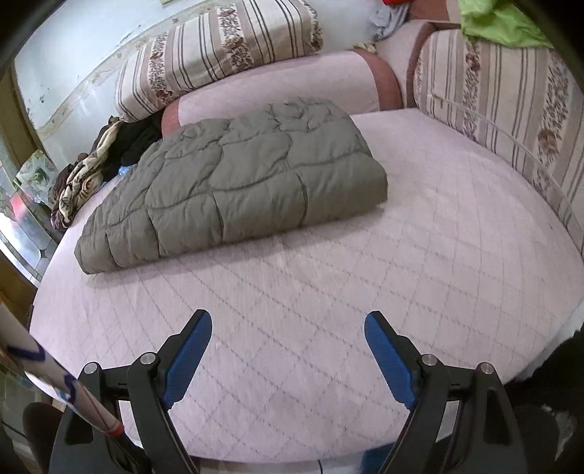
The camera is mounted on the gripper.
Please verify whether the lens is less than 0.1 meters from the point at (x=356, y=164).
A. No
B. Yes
A. No
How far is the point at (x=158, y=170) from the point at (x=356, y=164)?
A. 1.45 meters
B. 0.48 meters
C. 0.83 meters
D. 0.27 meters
D. 0.27 meters
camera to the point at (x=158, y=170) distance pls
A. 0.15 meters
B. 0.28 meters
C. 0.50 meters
B. 0.28 meters
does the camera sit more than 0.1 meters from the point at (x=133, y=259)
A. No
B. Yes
B. Yes
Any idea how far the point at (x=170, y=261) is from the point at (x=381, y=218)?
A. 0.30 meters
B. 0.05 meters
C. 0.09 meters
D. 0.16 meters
A. 0.30 meters
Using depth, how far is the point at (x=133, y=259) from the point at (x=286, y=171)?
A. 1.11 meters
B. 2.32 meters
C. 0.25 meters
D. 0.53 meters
C. 0.25 meters
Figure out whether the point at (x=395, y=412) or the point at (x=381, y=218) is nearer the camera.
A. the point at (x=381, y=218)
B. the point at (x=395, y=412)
B. the point at (x=395, y=412)
